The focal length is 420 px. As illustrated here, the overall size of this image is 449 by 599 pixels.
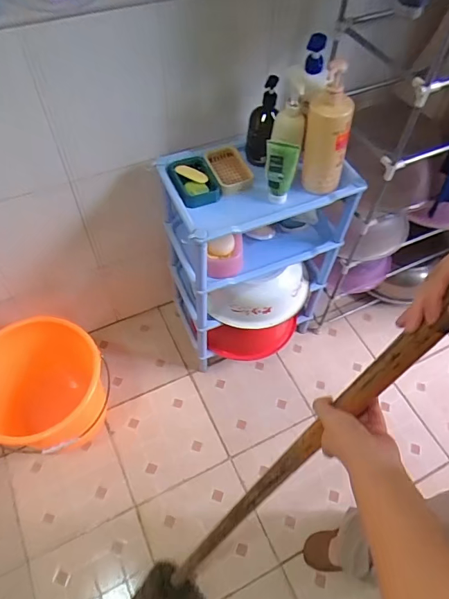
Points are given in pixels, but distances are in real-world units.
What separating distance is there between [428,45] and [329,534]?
128.5 centimetres

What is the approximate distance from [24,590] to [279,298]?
0.980 meters

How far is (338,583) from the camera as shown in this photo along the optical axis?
108.4cm

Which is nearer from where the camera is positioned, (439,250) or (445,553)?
(445,553)

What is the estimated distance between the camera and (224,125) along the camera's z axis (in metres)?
1.126

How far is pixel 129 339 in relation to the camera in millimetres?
1467

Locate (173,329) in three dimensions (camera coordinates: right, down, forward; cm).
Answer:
(-18.1, 10.7, 149.8)

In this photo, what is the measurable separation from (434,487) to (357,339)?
1.598 feet

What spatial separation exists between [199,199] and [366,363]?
861 millimetres

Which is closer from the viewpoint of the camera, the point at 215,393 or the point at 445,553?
the point at 445,553

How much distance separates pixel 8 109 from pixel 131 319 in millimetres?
780

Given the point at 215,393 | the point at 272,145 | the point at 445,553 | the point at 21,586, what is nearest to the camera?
the point at 445,553

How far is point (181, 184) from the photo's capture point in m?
0.904

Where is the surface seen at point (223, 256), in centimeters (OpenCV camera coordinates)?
(-0.3, -10.3, 101.9)

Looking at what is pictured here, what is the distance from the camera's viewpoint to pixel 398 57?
100.6cm

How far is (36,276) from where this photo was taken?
114.6 cm

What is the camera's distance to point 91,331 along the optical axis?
1409 mm

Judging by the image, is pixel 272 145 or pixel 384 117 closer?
pixel 272 145

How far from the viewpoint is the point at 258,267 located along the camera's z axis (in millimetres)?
1045

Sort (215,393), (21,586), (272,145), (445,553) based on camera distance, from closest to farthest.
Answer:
(445,553) < (272,145) < (21,586) < (215,393)

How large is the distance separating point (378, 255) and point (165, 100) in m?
0.693

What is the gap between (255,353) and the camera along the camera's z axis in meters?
1.306

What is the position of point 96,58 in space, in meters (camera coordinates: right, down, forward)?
(-0.264, -0.498, 0.874)
